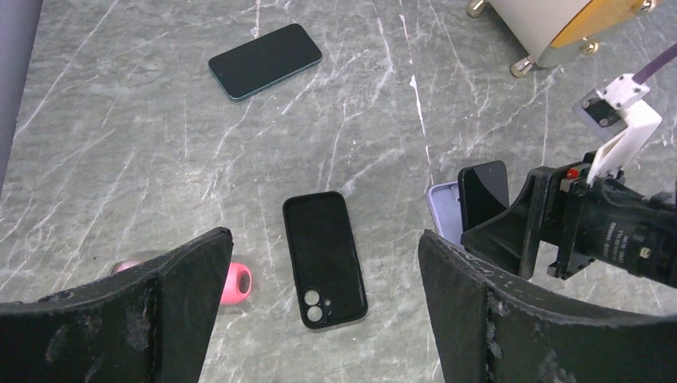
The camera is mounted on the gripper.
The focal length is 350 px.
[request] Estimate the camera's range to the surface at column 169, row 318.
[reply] Approximately 9.4 centimetres.
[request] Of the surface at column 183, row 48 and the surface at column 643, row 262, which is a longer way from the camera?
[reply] I think the surface at column 183, row 48.
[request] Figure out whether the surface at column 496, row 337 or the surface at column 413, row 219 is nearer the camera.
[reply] The surface at column 496, row 337, by the look of it.
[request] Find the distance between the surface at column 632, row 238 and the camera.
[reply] Somewhere near 24.5 centimetres.
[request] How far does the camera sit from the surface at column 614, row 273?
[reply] It's 45.6 centimetres away.
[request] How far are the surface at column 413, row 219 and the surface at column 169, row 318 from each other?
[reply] Somewhere around 37.1 centimetres.
